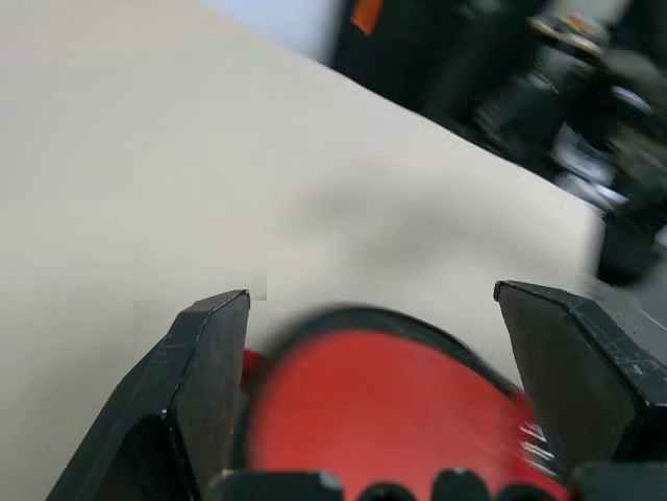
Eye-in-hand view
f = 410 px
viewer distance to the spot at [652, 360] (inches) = 2.5
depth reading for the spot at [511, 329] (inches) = 4.0
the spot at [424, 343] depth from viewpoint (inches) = 11.0
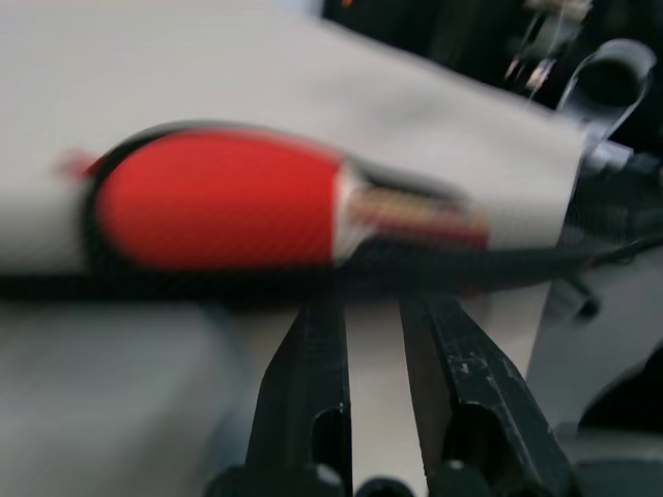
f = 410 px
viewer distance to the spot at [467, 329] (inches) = 2.9
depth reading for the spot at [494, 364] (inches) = 2.6
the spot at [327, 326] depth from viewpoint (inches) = 3.1
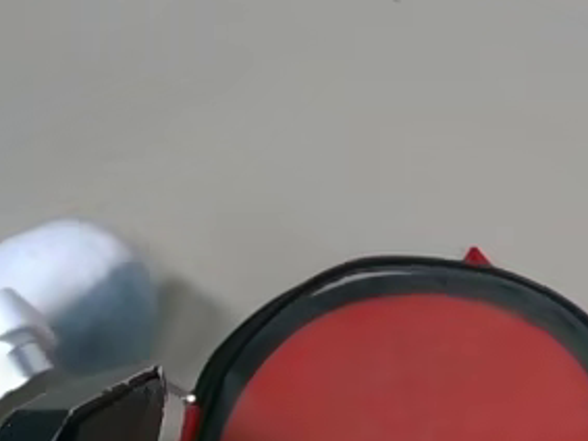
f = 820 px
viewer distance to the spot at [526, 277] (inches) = 14.6
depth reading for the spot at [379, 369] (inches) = 12.9
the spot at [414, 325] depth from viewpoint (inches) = 13.4
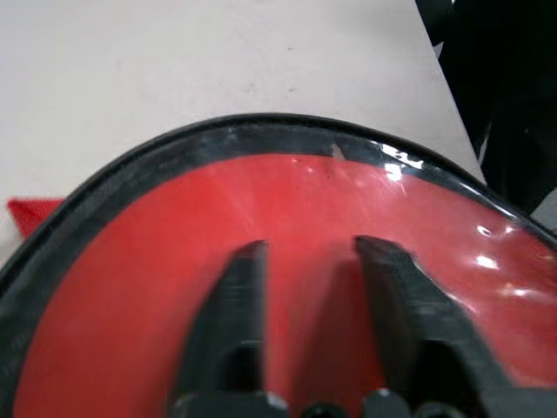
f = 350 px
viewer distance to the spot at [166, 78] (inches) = 6.9
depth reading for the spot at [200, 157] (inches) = 5.0
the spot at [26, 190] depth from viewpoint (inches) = 5.1
